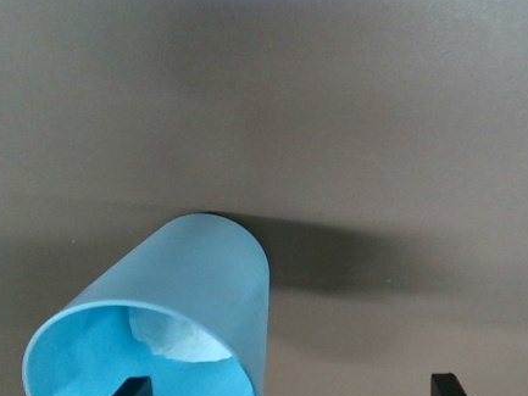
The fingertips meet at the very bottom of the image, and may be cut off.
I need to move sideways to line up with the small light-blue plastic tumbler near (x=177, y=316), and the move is 1.3 in left.
